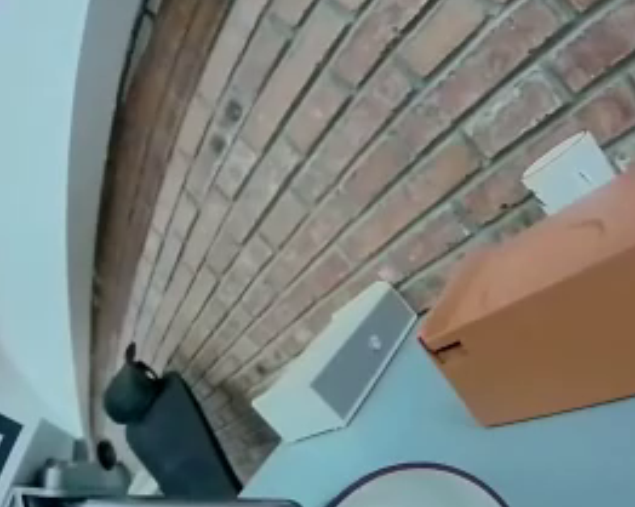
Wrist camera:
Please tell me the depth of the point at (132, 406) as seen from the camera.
Somewhere near 40 inches.
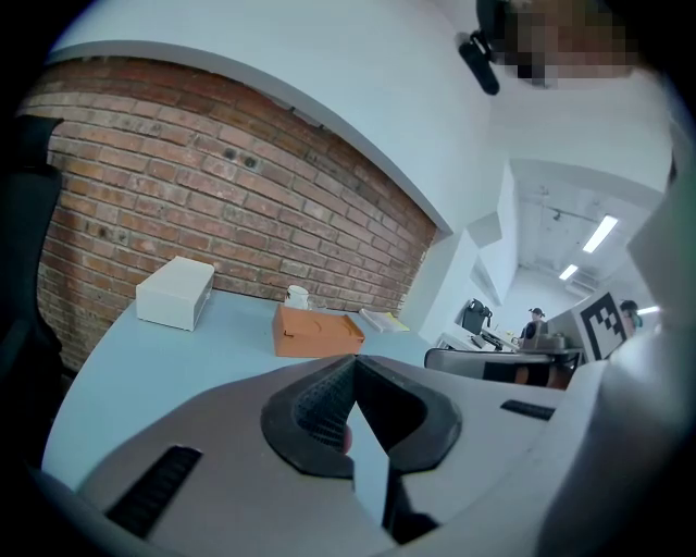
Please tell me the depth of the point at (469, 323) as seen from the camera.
Somewhere near 78 inches.
